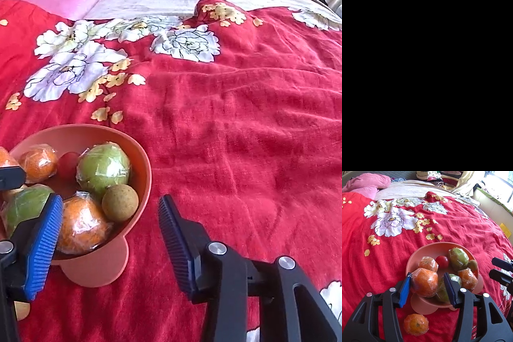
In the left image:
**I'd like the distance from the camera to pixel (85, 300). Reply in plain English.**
From where the picture was taken, pixel (85, 300) is about 141 mm away.

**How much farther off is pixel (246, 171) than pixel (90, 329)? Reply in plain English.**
Pixel (246, 171) is more remote from the camera than pixel (90, 329) by 67 mm.

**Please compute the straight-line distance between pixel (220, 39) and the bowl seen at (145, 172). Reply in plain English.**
The distance from pixel (220, 39) to the bowl seen at (145, 172) is 260 mm.

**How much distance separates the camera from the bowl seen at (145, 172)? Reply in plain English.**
The range from the camera to the bowl seen at (145, 172) is 181 mm.

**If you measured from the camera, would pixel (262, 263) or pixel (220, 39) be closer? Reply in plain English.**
For pixel (262, 263) versus pixel (220, 39), closer to the camera is pixel (262, 263).

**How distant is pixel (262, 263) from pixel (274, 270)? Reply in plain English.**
From pixel (274, 270) to pixel (262, 263) it is 8 mm.

